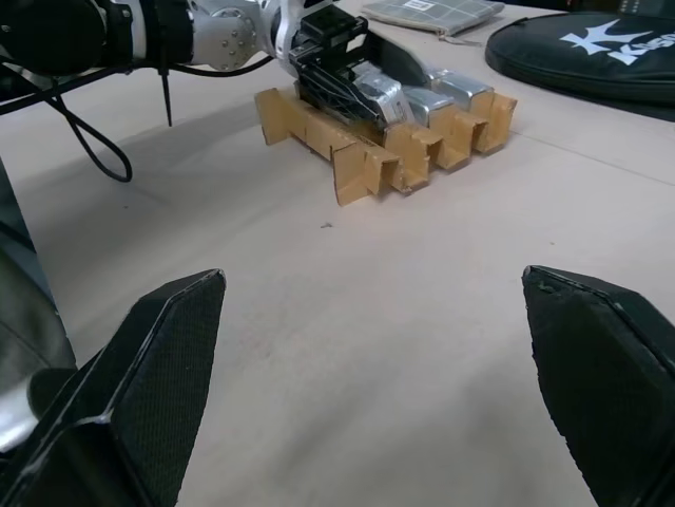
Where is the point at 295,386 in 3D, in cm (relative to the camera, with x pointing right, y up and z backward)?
(-1.9, -7.0, -21.4)

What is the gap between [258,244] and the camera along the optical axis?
30.4 cm

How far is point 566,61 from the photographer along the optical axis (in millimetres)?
431

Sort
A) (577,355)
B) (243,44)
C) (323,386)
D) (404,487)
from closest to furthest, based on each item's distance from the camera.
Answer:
(577,355) → (404,487) → (323,386) → (243,44)

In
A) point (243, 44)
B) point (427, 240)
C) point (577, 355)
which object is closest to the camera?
point (577, 355)

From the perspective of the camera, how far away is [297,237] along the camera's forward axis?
30.5cm

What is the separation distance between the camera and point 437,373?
0.688 feet

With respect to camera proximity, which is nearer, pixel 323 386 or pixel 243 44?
pixel 323 386

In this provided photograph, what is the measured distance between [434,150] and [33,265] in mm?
325

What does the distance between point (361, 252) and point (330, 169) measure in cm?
11.4

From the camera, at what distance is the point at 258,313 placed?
254 millimetres

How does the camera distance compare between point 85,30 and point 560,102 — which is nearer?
point 85,30

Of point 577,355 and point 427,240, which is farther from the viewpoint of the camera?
point 427,240

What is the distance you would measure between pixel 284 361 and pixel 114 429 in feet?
0.576

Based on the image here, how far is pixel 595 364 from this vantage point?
0.232ft

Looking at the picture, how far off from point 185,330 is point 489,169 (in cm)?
32.0

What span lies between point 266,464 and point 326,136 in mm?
258

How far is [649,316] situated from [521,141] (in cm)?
34.6

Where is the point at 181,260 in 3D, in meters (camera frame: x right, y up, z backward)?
(-0.109, -0.007, -0.301)

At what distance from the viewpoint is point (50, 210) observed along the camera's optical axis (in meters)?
0.376

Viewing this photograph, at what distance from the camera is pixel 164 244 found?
317 mm

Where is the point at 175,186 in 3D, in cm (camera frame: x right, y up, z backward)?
(-14.2, 5.8, -37.7)

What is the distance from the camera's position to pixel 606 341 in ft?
0.222
